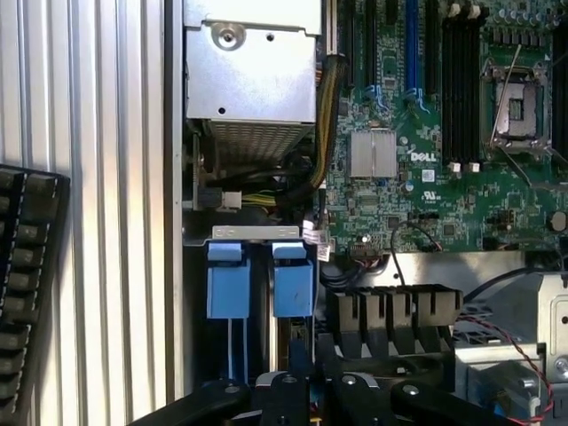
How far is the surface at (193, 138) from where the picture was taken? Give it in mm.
Estimated at 182mm.
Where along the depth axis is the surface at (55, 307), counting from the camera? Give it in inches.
It's about 12.1in away.
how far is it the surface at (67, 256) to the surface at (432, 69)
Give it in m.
It's about 0.376m.
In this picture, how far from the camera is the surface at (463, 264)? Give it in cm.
It's about 35.9cm away.
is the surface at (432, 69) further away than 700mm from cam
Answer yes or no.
no
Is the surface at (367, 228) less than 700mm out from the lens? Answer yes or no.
yes
